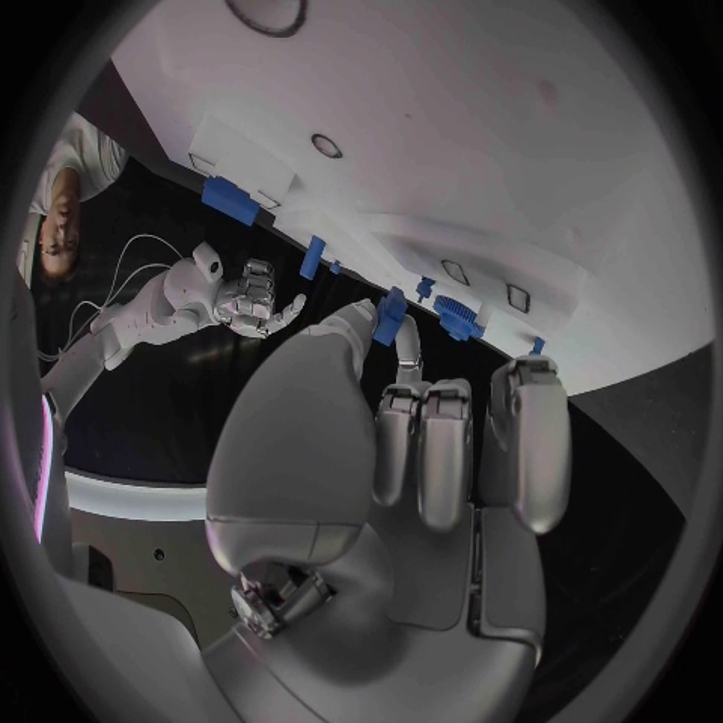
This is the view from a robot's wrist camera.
> Could you check which is nearer to the camera, pixel x=497, y=175 or pixel x=404, y=201?
Pixel x=497, y=175, I think.
> Could you check which is nearer to the camera, pixel x=484, y=298 or pixel x=466, y=252?
Pixel x=466, y=252, I think.
> Could you check which is nearer to the camera, pixel x=475, y=172 or pixel x=339, y=173?
Pixel x=475, y=172, I think.
> dist pixel x=339, y=173 to pixel x=475, y=172 in millimetres?
Estimated: 63 mm.
> How far away does pixel x=488, y=273 sit from the point where this was shot in millimetres?
Close to 85 mm.
